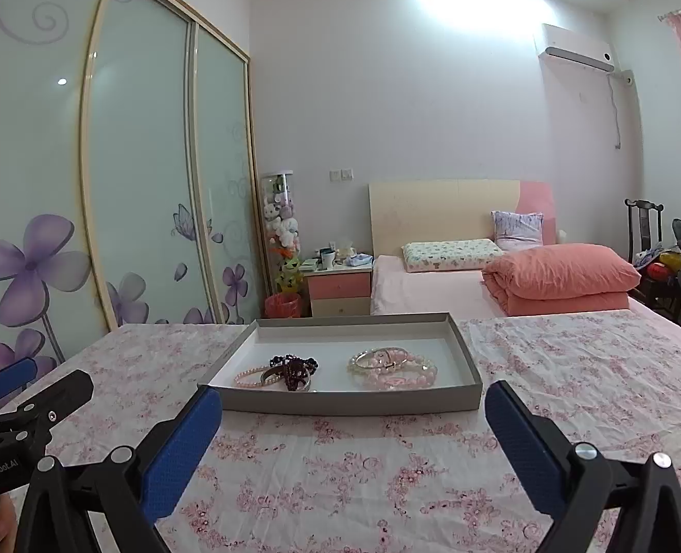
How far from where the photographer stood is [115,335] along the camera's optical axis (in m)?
0.596

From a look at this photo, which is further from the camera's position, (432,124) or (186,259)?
(432,124)

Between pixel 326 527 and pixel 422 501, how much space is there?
78mm

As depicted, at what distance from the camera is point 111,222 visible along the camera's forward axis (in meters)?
0.991

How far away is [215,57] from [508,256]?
215.8 centimetres

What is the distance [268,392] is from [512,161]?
8.164 ft

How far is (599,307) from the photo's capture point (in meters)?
1.022

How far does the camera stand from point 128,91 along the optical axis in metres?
0.986

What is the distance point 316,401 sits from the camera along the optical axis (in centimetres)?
31.2

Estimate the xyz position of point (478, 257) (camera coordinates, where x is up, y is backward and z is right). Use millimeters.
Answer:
(121, -1817, 844)

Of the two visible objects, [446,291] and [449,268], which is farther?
[449,268]

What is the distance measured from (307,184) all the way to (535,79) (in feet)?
6.938

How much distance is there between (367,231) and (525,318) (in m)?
1.940

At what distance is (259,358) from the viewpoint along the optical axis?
45.7cm

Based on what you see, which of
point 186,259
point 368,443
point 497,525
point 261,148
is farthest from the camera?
point 261,148

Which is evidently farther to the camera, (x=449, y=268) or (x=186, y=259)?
(x=449, y=268)

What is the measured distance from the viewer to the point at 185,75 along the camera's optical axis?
1.390 meters

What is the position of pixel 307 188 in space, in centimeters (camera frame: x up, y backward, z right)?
(67.9, -236.7, -25.8)

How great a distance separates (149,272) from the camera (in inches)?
48.50

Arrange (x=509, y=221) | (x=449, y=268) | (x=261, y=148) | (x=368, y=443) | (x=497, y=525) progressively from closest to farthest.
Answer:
(x=497, y=525) → (x=368, y=443) → (x=449, y=268) → (x=509, y=221) → (x=261, y=148)

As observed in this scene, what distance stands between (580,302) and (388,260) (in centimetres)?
136.7

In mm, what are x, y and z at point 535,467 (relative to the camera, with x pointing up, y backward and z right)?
(-51, -62, 53)

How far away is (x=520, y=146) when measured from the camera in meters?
2.055
